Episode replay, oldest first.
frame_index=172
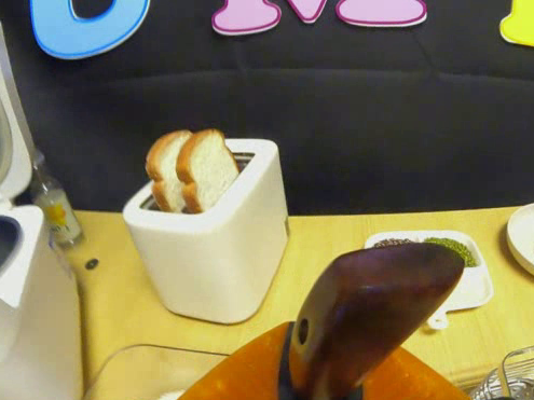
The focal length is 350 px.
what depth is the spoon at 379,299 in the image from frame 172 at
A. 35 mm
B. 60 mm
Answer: B
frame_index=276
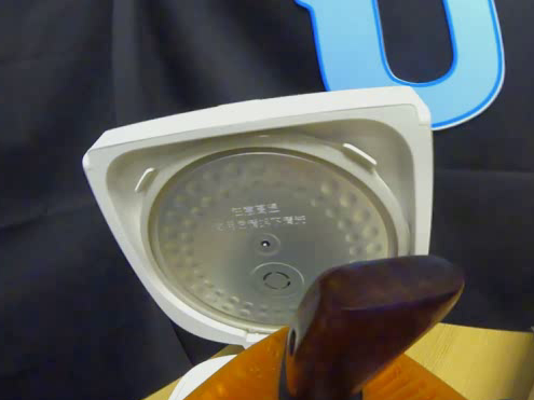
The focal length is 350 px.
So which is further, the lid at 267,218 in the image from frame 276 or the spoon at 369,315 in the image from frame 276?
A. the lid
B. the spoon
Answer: A
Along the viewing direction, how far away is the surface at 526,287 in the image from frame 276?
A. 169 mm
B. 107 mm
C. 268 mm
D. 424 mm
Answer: D
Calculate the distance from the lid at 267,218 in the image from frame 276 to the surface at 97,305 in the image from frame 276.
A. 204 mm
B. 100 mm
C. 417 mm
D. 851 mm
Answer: D
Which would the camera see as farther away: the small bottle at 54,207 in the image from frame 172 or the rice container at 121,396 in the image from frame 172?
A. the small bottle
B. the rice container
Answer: A
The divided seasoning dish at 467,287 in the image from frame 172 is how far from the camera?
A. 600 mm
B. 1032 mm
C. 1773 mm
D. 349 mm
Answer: D
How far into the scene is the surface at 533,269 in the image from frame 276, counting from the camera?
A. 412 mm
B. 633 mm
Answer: A
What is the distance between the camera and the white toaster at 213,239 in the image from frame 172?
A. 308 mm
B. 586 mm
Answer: A
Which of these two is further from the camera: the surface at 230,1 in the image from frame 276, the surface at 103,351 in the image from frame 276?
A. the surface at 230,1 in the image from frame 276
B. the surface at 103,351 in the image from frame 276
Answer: B
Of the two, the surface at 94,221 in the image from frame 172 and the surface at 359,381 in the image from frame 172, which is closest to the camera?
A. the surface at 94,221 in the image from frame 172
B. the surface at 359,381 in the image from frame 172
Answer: B
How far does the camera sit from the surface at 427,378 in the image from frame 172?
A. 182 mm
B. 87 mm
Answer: B
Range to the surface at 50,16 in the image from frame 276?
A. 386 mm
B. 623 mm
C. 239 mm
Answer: B
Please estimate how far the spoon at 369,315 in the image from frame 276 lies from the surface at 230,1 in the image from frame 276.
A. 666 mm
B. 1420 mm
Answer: A
